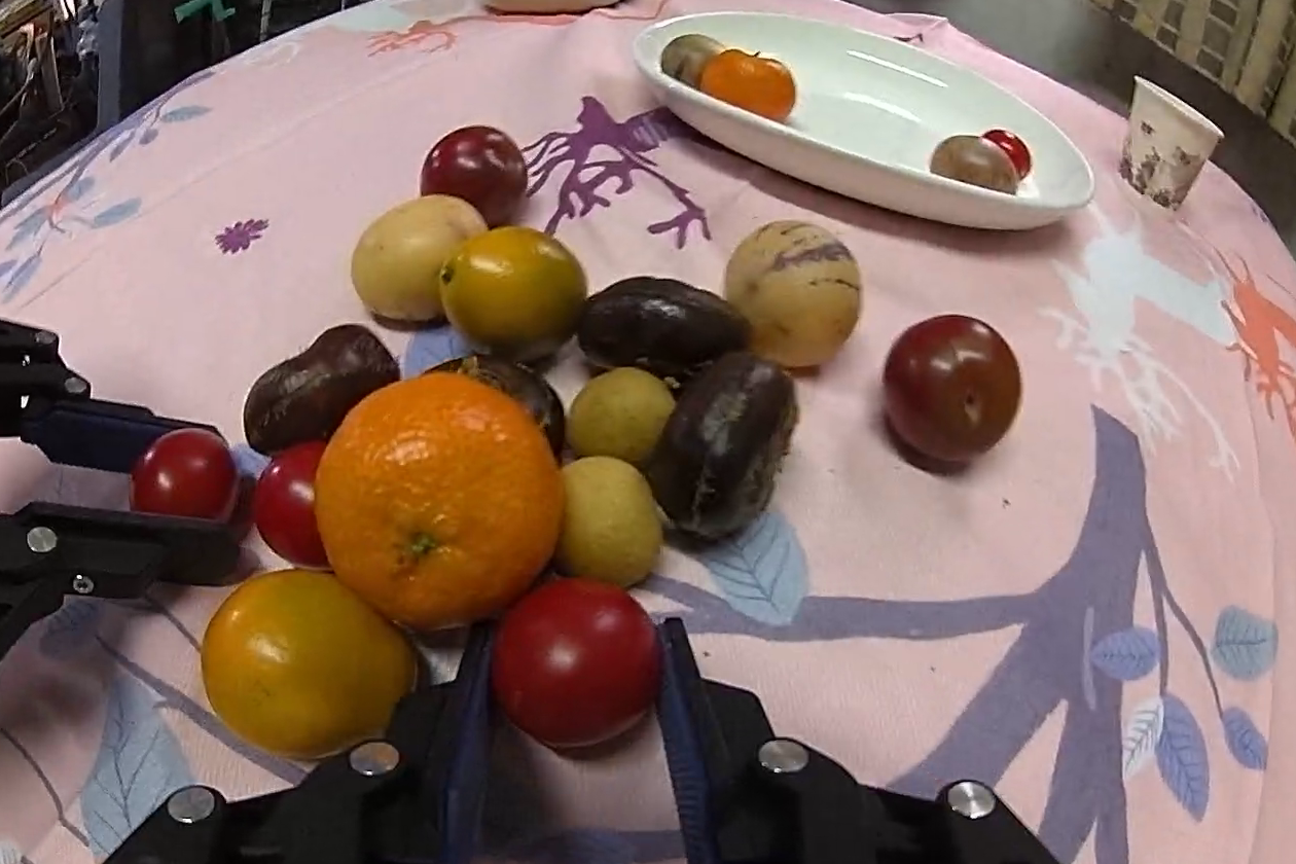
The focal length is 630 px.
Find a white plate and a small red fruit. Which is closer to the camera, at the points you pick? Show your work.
White plate: at (877, 101), depth ≈ 30.4 cm
Small red fruit: at (575, 649), depth ≈ 10.0 cm
Depths: 10.0 < 30.4
Closer: small red fruit
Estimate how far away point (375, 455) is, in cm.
10.0
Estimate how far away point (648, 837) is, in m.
0.11
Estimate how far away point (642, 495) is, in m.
0.13
